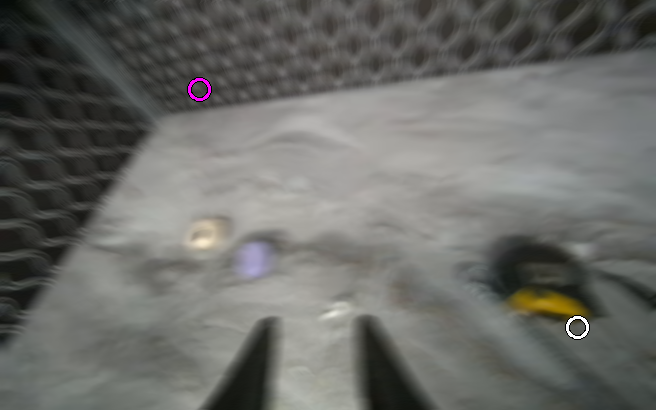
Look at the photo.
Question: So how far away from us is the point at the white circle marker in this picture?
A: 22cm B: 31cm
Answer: A

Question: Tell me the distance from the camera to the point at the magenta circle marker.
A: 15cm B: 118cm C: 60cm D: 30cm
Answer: C

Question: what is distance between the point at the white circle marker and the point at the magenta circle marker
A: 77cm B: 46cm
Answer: A

